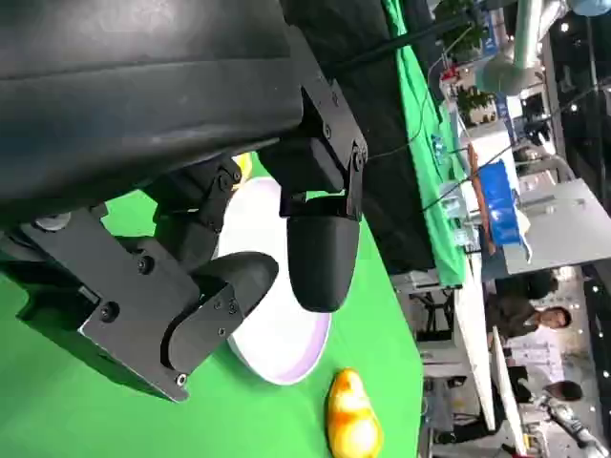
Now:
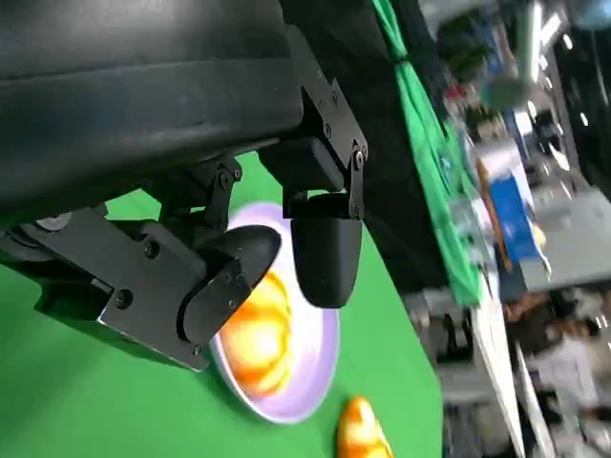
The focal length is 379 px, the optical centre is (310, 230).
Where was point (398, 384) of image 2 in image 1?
[384, 357]
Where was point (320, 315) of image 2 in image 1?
hidden
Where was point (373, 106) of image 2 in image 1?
[370, 85]
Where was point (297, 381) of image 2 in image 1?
[293, 351]
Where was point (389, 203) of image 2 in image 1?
[381, 183]
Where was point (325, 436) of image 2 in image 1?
[317, 403]
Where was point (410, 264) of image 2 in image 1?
[398, 244]
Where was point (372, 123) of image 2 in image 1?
[368, 102]
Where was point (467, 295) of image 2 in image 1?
[451, 277]
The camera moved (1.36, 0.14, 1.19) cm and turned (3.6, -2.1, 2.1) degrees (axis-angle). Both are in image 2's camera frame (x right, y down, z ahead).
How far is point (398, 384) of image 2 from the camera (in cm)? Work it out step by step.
In image 1: (384, 357)
Lens distortion: small
With the camera's turn undone = (384, 357) rotated by (-3.6, 2.1, -2.1) degrees = (406, 382)
Parallax in x = 406 − 398 = 8 px, too small to triangulate
Depth by eye ≈ 58.0 cm
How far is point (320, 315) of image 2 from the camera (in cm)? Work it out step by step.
In image 1: hidden, so can't triangulate
Depth by eye ≈ 43.2 cm
